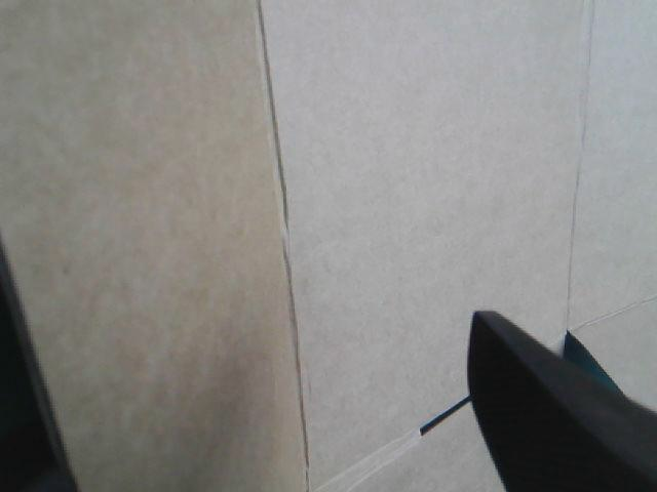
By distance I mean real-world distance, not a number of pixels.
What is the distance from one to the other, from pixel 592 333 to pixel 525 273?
98 millimetres

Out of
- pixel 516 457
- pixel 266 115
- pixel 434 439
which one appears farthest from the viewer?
pixel 434 439

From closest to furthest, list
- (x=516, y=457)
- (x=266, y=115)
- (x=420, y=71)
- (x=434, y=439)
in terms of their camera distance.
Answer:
(x=516, y=457) → (x=266, y=115) → (x=420, y=71) → (x=434, y=439)

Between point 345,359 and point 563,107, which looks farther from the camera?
point 563,107

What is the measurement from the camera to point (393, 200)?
192mm

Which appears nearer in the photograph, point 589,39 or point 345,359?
point 345,359

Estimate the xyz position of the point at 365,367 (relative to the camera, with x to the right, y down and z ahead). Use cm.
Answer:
(1.6, 5.8, 20.1)

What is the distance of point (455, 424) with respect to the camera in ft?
0.810

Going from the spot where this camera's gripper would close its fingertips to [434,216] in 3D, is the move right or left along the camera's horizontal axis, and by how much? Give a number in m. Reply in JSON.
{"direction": "right", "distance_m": 0.044}

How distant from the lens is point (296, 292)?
17.2cm

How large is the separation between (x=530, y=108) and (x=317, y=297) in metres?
0.136

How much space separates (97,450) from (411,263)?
14.9cm

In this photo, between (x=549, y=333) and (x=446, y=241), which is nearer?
(x=446, y=241)

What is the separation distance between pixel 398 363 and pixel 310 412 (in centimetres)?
4.5

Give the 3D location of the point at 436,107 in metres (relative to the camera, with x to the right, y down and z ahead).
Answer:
(0.043, -0.044, 0.196)

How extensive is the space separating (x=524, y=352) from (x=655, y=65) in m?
0.278

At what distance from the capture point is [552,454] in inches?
3.19

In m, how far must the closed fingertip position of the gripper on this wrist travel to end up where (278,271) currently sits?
0.049

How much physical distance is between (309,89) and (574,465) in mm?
122

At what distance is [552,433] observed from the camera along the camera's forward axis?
81 mm

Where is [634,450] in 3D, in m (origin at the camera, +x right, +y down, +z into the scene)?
(0.039, 0.029, 0.065)

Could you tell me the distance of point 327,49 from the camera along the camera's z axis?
0.161 meters

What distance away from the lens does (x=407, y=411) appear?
0.223 meters

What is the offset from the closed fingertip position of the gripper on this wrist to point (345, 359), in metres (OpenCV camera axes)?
(0.006, 0.021, 0.073)

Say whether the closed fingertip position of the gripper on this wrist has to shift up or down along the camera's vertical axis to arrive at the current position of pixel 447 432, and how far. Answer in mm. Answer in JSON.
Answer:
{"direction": "down", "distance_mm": 70}

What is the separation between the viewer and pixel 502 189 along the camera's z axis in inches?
9.16

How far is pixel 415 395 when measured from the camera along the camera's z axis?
0.735 feet
